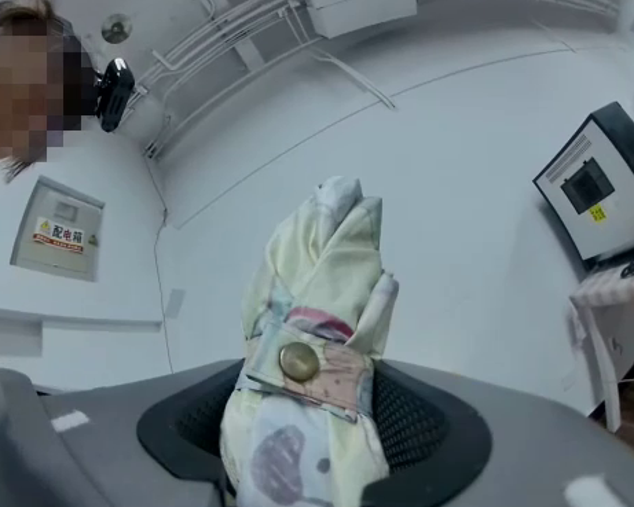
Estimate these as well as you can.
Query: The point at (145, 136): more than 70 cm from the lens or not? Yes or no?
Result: yes
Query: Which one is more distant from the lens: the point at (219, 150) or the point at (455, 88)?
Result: point at (219, 150)
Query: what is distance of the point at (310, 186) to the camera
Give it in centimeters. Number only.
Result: 108.1
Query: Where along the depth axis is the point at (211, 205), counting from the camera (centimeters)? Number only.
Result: 127.9
